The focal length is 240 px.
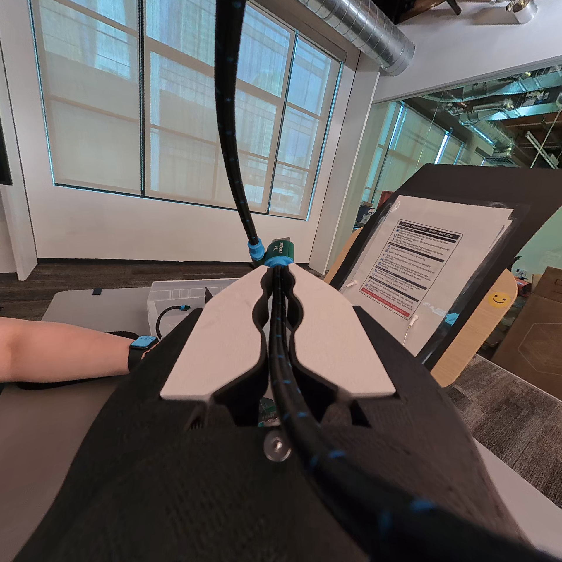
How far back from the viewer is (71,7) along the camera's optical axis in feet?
6.095

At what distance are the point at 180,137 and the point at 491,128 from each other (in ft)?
16.281

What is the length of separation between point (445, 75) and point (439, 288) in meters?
3.181

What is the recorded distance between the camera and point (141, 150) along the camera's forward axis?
7.911 feet

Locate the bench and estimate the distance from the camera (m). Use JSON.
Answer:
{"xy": [75, 303], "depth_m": 0.625}

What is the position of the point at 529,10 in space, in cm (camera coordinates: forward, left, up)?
(180.9, -190.5, 207.8)

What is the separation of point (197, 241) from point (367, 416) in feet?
10.373

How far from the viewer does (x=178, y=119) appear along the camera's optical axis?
2.467 m

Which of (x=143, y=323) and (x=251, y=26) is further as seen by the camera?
(x=251, y=26)

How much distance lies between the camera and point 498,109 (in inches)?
125.61

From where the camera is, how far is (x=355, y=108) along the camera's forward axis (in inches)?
124.78

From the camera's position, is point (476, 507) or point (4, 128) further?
point (4, 128)

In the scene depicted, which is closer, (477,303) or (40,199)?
(477,303)

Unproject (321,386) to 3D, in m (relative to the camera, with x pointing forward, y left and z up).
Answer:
(0.067, -0.012, -0.030)

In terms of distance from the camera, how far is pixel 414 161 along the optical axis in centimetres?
449.4

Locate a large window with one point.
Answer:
(170,121)

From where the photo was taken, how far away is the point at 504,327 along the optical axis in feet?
8.374

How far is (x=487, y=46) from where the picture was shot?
2.099 meters

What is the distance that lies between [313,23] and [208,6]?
1159mm
